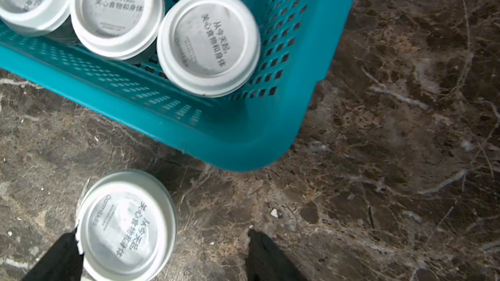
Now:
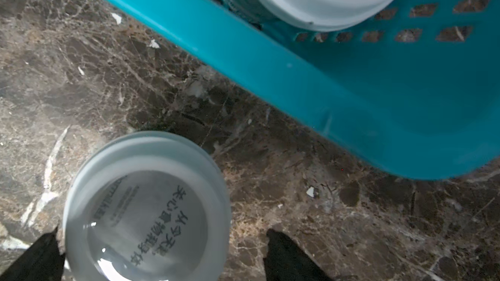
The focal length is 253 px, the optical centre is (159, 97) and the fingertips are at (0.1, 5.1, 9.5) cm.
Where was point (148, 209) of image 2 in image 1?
[124, 218]
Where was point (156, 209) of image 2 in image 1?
[129, 217]
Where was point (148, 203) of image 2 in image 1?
[124, 214]
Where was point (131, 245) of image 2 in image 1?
[116, 243]
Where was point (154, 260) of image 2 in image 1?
[130, 252]
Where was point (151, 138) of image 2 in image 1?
[125, 171]
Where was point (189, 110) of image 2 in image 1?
[169, 157]
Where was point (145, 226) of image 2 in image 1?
[123, 229]
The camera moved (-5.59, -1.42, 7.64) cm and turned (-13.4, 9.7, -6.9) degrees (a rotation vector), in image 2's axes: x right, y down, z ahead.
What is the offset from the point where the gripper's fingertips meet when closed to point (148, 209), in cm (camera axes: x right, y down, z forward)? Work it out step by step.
Same point in image 1: (124, 218)
Lens distortion: small
Corrected for the turn = (124, 218) rotated by (13.4, -9.7, 6.9) degrees = (73, 148)
Disparity in x = 73 − 148 = -75 px
Pixels from centre = 73 − 159 = -86 px
Depth = (focal length × move right − pixels from centre × move ahead) / disparity = (253 × (-5.59) − (-86) × 7.64) / (-75) = (-1414.27 − (-657.04)) / (-75) = -757.23 / (-75) = 10.1 cm
Right of the camera ≈ -0.4 cm
Down from the camera ≈ 4.1 cm
From the fingertips = (right, down, depth) − fingertips = (-0.4, 4.1, 10.1) − (0.1, 5.1, 9.5) = (-0.5, -1.0, 0.6) cm
If I closed now, would that point be between the fingertips? maybe
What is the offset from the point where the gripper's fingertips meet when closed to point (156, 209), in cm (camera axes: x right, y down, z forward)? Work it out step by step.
Same point in image 1: (129, 217)
Lens distortion: small
Corrected for the turn = (129, 217) rotated by (13.4, -9.7, 6.9) degrees = (78, 147)
Disparity in x = 78 − 156 = -78 px
Pixels from centre = 78 − 159 = -81 px
Depth = (focal length × move right − pixels from centre × move ahead) / disparity = (253 × (-5.59) − (-81) × 7.64) / (-78) = (-1414.27 − (-618.84)) / (-78) = -795.43 / (-78) = 10.2 cm
Right of the camera ≈ -0.1 cm
Down from the camera ≈ 4.1 cm
From the fingertips = (right, down, depth) − fingertips = (-0.1, 4.1, 10.2) − (0.1, 5.1, 9.5) = (-0.2, -1.0, 0.7) cm
If I closed now, would that point be between the fingertips? maybe
